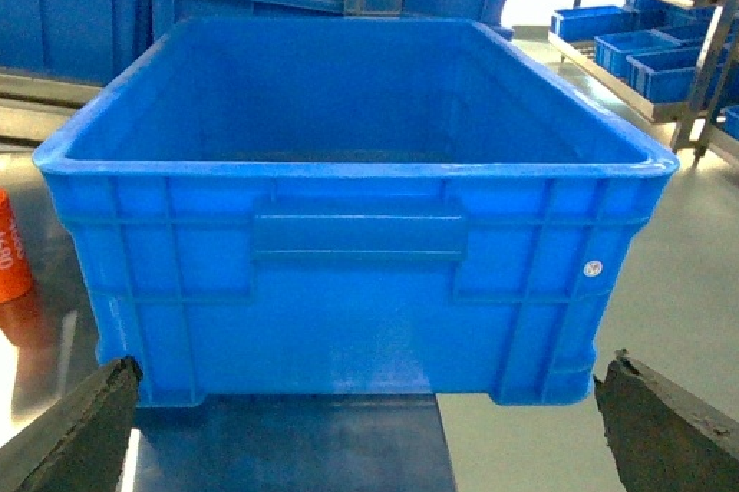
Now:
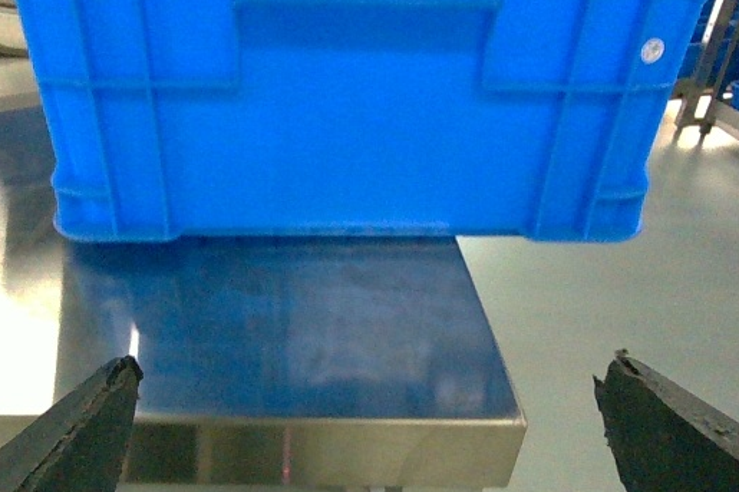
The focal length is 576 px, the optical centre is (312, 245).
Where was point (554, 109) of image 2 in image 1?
[513, 309]
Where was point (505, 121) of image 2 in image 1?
[473, 318]
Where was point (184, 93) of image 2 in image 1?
[209, 304]
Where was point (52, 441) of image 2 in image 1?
on the gripper
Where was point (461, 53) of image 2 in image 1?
[435, 276]
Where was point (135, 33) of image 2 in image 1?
[170, 266]
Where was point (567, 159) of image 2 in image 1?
[525, 344]
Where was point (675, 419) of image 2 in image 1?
on the gripper
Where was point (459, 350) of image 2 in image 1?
out of view
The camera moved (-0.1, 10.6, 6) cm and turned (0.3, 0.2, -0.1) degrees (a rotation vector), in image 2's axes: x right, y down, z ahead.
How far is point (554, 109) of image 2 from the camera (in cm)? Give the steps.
Same point in image 1: (513, 309)
Lens distortion: small
Without the rotation = (513, 309) rotated by (-0.3, -0.2, 0.1) degrees = (511, 312)
Parallax in y = 312 − 109 = 203 px
Pixels from centre = 312 − 245 = 67 px
Depth = (focal length × move down − pixels from centre × move ahead) ÷ parallax = (576 × 10.6 − 67 × 6) ÷ 203 = (6105.6 − 402) ÷ 203 = 5703.6 ÷ 203 = 28.1 cm
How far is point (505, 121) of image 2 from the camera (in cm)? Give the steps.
Same point in image 1: (473, 318)
Lens distortion: small
Without the rotation = (473, 318) rotated by (-0.3, -0.2, 0.1) degrees = (471, 321)
Parallax in y = 321 − 121 = 200 px
Pixels from centre = 321 − 245 = 76 px
Depth = (focal length × move down − pixels from centre × move ahead) ÷ parallax = (576 × 10.6 − 76 × 6) ÷ 200 = (6105.6 − 456) ÷ 200 = 5649.6 ÷ 200 = 28.2 cm
